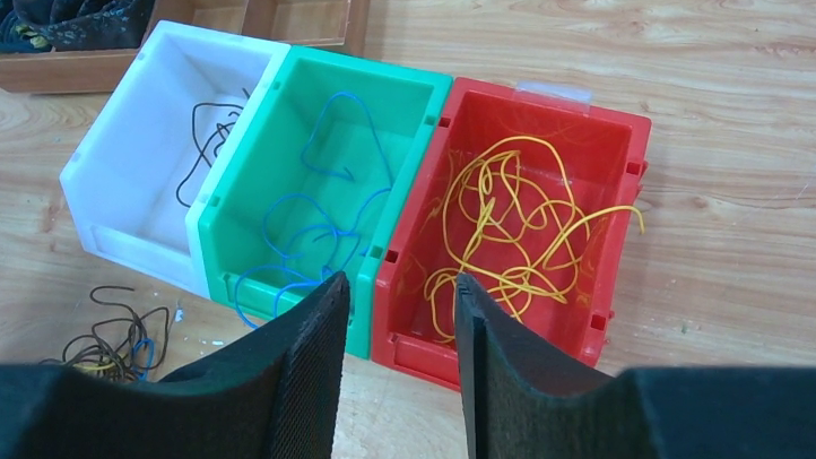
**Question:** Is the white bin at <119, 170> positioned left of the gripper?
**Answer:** Yes

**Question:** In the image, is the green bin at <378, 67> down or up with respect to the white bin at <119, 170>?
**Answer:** up

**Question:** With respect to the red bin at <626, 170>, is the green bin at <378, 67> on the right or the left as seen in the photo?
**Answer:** left

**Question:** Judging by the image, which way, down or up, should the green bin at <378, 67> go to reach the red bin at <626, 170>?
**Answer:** down

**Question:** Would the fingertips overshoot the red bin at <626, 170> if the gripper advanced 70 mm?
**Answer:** No

